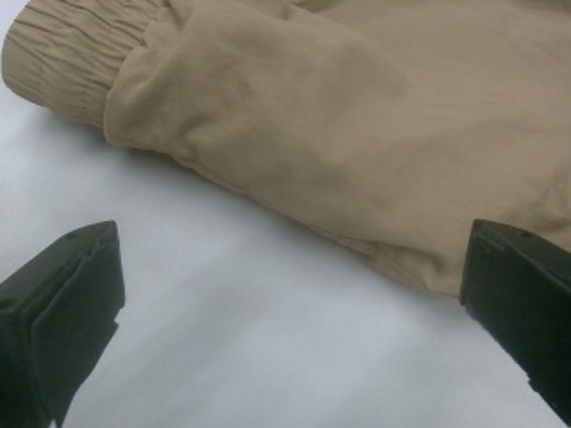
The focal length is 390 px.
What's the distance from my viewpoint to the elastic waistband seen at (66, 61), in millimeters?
about 141mm
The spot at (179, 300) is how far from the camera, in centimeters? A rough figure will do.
about 15cm
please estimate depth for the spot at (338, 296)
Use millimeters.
about 162mm
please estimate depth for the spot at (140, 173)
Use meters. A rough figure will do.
about 0.17m
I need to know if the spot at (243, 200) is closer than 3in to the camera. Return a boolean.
false
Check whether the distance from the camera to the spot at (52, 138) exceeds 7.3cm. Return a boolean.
true
